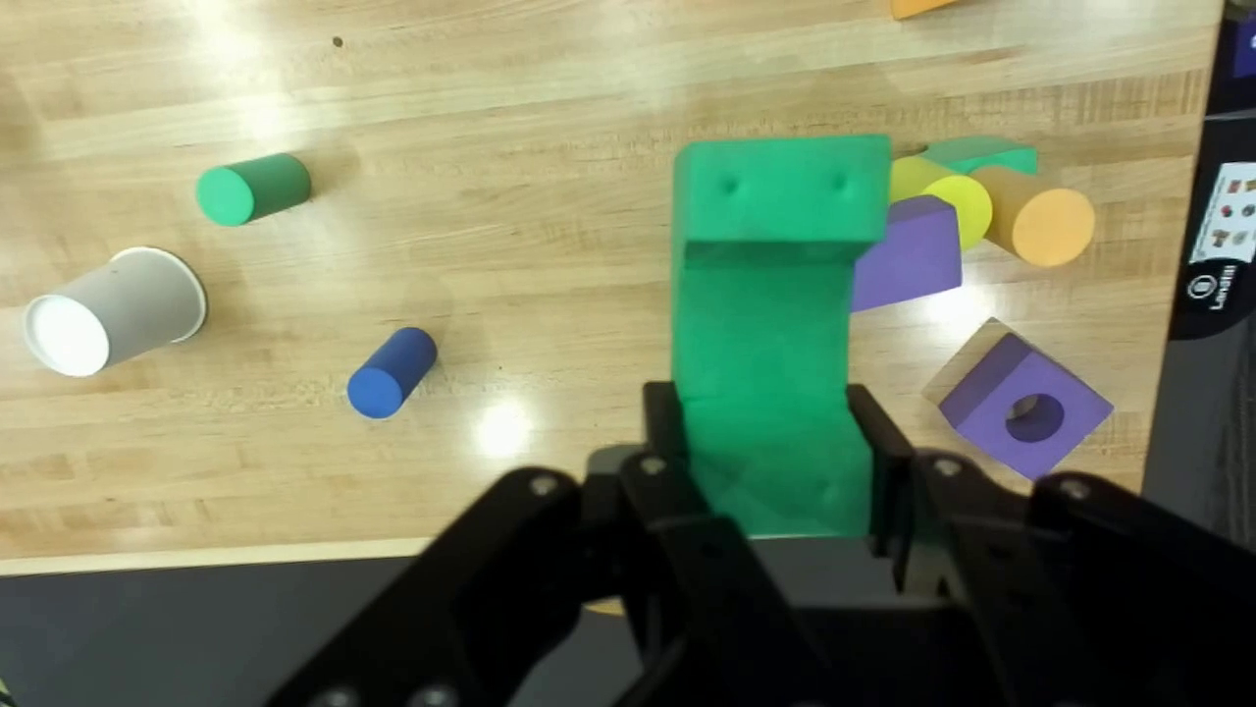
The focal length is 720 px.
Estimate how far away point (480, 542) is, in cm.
10.3
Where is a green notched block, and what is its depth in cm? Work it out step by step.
Pixel: (778, 199)
Edges: (771, 534), (783, 139)
Span in the image = sqrt((783 - 771)^2 + (534 - 139)^2) = 395 px
Actual span ≈ 7.6 cm
Distance = focal length * actual span / span in the image = 720 * 7.6 / 395 = 13.9 cm
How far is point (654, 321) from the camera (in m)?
0.535
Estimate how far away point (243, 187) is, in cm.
43.9
